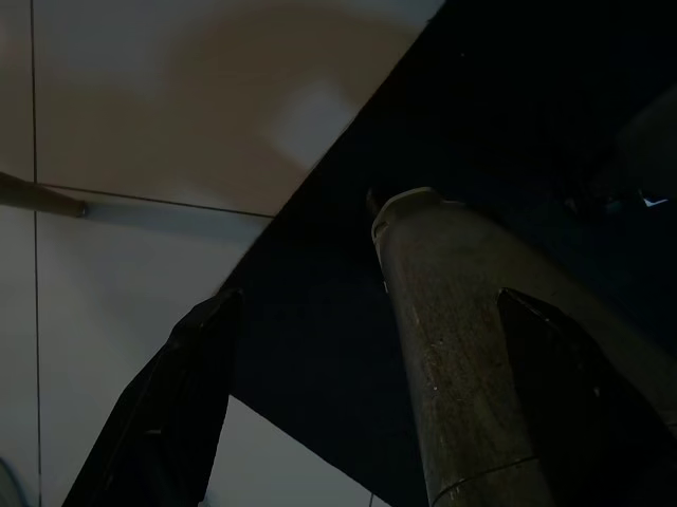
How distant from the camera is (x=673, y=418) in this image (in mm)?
94

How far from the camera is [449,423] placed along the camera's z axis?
0.10 meters

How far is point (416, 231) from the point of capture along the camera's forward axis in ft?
0.65

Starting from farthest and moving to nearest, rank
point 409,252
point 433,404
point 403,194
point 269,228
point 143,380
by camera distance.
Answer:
point 269,228, point 403,194, point 409,252, point 433,404, point 143,380

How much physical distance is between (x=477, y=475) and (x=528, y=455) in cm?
1.2

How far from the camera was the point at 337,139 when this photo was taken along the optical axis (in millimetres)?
405

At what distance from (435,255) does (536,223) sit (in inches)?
11.12

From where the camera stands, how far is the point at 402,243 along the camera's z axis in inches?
7.72

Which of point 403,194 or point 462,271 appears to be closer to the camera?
point 462,271

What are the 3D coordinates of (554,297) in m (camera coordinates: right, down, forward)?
(0.063, 0.012, 0.123)

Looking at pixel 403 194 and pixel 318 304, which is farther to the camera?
pixel 318 304

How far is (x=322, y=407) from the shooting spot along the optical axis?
430 mm

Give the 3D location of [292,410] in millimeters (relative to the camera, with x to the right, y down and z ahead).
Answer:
(-45, 157, 433)

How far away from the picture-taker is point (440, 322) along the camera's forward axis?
12.8cm

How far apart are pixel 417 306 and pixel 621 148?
26.6 cm

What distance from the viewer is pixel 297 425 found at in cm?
43.4

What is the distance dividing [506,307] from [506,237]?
72 mm

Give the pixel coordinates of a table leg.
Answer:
(444, 360)
